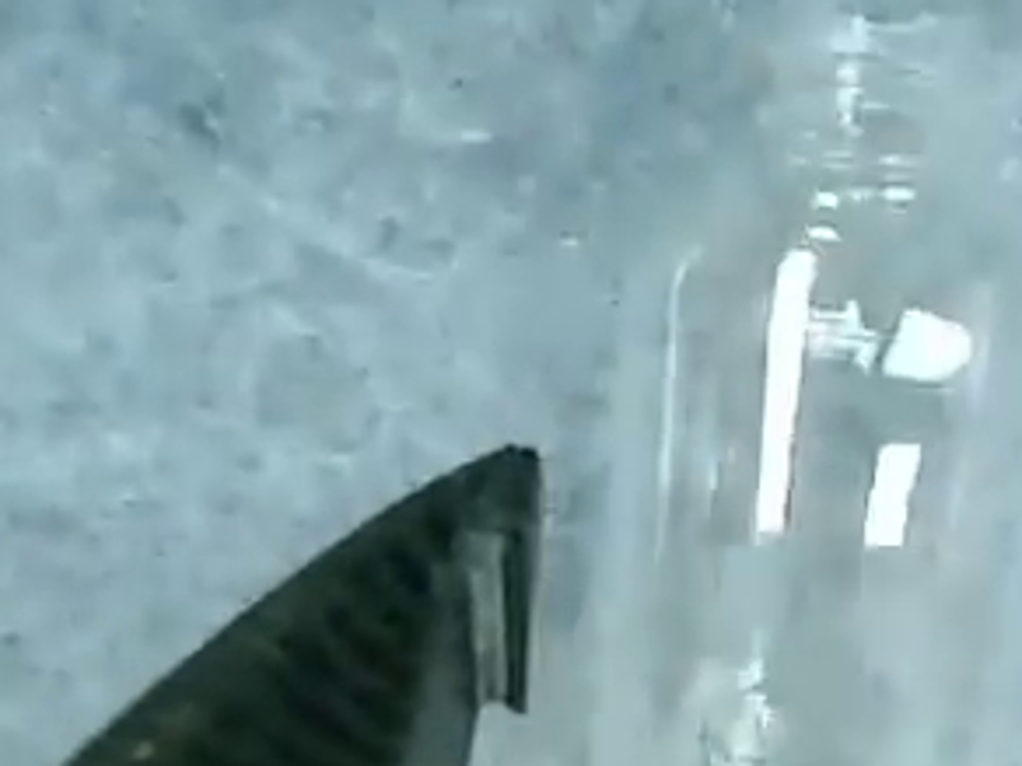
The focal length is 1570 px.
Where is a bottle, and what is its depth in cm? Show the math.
Pixel: (831, 435)
Endpoints: (606, 498), (998, 570)
Apparent size = sqrt((998 - 606)^2 + (570 - 498)^2) = 399 px
True size ≈ 4.5 cm
Distance from the camera = focal length * true size / apparent size = 1570 * 4.5 / 399 = 17.7 cm
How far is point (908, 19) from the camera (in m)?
0.155
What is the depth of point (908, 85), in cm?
15.7
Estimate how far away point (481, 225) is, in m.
0.162
